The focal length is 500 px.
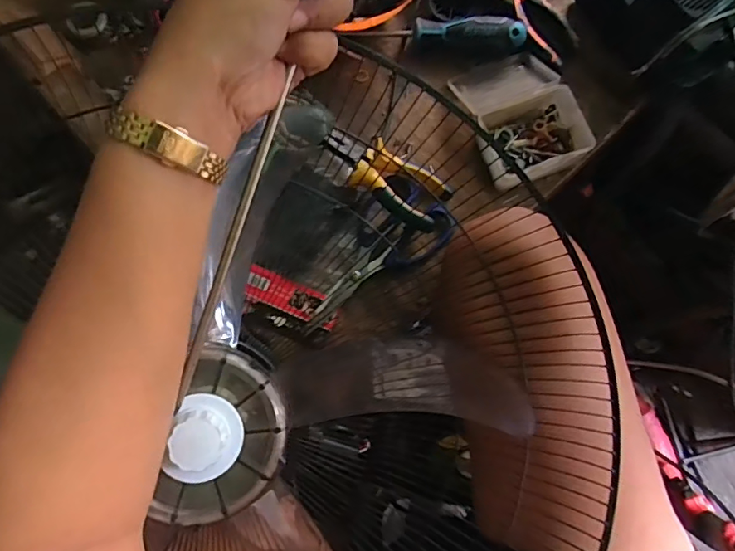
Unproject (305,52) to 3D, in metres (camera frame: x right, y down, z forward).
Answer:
(-0.030, -0.109, 0.246)

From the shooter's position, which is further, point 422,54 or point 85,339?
point 422,54

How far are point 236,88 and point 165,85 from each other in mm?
30

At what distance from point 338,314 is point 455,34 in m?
0.304

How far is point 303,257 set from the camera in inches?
19.64

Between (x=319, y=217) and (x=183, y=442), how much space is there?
0.268 metres

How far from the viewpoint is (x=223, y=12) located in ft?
0.676

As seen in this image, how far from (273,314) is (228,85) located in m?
0.294

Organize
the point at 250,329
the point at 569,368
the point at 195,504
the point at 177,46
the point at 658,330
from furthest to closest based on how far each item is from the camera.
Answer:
the point at 658,330
the point at 250,329
the point at 569,368
the point at 195,504
the point at 177,46

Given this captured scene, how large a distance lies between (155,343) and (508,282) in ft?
0.843

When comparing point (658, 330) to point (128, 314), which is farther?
point (658, 330)

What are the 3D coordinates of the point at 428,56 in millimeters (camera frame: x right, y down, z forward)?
(62, -224, 515)

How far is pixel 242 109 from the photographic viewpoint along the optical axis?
9.19 inches

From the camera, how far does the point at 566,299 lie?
36.2 centimetres

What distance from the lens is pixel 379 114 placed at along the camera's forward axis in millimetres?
523

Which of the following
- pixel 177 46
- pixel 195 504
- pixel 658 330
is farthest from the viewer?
pixel 658 330

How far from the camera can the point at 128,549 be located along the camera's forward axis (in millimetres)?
252

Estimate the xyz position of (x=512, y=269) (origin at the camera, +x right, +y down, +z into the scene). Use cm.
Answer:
(11.0, -0.5, 38.3)

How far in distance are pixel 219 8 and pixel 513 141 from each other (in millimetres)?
360

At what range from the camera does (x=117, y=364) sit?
0.228m

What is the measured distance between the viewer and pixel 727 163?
1.955 ft

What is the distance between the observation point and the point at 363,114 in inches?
20.03
